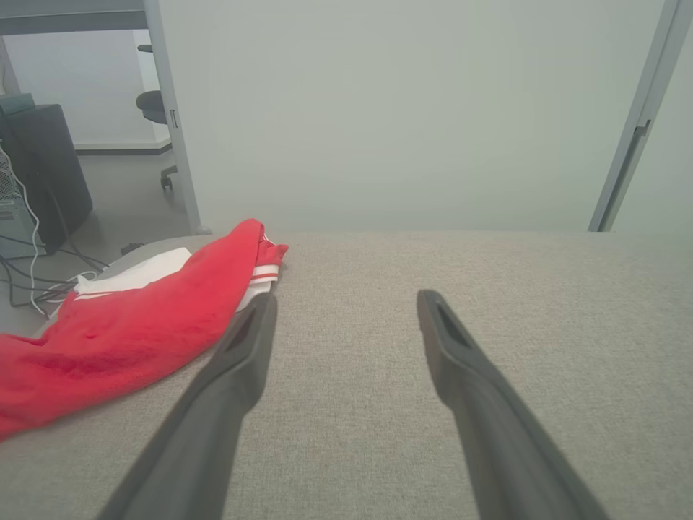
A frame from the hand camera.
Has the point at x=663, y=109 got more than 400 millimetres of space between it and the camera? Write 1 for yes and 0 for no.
1
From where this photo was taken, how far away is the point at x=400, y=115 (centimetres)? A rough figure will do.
76 centimetres.
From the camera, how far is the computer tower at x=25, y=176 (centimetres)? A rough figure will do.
117 centimetres.
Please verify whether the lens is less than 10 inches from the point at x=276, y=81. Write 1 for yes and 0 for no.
0
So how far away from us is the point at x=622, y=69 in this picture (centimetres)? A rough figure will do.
71 centimetres.
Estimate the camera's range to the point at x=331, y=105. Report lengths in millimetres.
751 millimetres.
